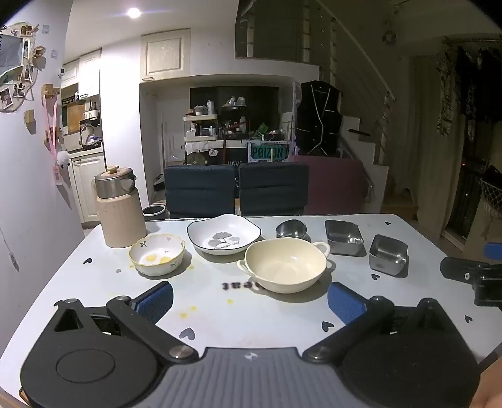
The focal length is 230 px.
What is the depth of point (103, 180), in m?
0.53
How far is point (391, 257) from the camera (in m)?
0.51
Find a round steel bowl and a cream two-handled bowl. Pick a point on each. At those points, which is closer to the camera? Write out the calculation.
Round steel bowl: pixel (291, 228), depth ≈ 67.1 cm
Cream two-handled bowl: pixel (285, 263), depth ≈ 55.0 cm
Comparison: 55.0 < 67.1
Closer to the camera: cream two-handled bowl
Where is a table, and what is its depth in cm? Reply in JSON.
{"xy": [220, 308], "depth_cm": 43.9}
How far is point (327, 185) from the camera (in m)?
2.04
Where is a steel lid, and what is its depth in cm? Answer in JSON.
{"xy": [113, 185], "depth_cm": 54.3}
